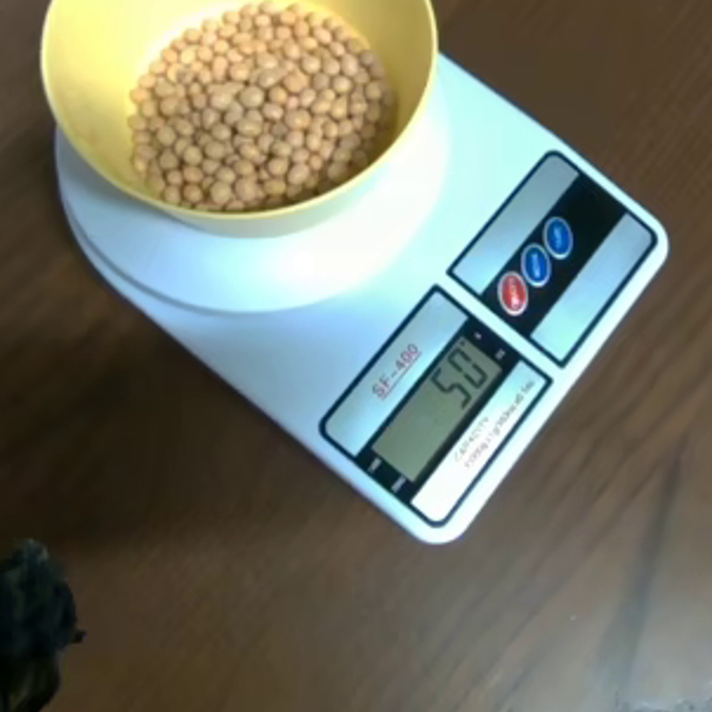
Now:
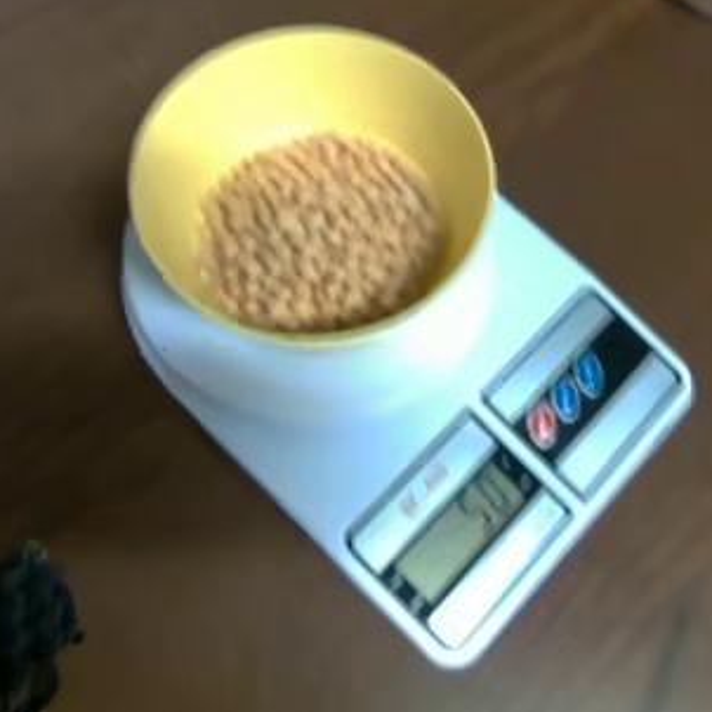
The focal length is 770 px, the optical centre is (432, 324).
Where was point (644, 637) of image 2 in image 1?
[633, 499]
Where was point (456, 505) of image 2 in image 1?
[431, 383]
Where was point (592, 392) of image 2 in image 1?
[564, 258]
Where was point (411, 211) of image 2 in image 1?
[355, 80]
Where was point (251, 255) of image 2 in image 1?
[188, 141]
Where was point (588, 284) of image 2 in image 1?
[552, 148]
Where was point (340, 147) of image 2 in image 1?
[273, 19]
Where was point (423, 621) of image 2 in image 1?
[405, 499]
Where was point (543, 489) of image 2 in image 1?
[520, 359]
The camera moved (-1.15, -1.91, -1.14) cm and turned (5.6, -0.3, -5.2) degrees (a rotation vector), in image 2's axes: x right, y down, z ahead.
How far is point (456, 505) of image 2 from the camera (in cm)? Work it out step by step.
Match in image 1: (431, 383)
Lens distortion: small
Corrected for the turn = (431, 383) rotated by (-5.6, 0.3, 5.2) degrees = (426, 459)
Disparity in y = 459 − 505 = -46 px
Pixels from centre = 459 − 324 = 135 px
Depth = (focal length × move down − pixels from centre × move ahead) ÷ disparity = (770 × (-1.91) − 135 × (-1.14)) ÷ (-46) = (-1470.7 − (-153.9)) ÷ (-46) = -1316.8 ÷ (-46) = 28.6 cm
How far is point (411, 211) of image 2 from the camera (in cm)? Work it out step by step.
Match in image 1: (355, 80)
Lens distortion: small
Corrected for the turn = (355, 80) rotated by (-5.6, 0.3, 5.2) degrees = (379, 155)
Disparity in y = 155 − 211 = -56 px
Pixels from centre = 155 − 324 = -169 px
Depth = (focal length × move down − pixels from centre × move ahead) ÷ disparity = (770 × (-1.91) − (-169) × (-1.14)) ÷ (-56) = (-1470.7 − 192.66) ÷ (-56) = -1663.36 ÷ (-56) = 29.7 cm
